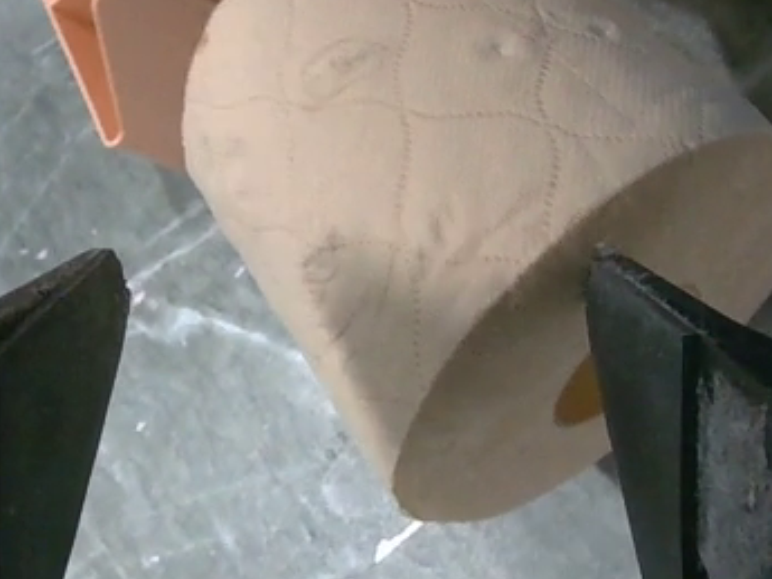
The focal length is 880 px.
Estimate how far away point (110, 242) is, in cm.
36.2
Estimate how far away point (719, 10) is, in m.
0.25
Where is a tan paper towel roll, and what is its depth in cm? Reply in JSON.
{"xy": [426, 115], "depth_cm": 16.6}
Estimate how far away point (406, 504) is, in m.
0.17
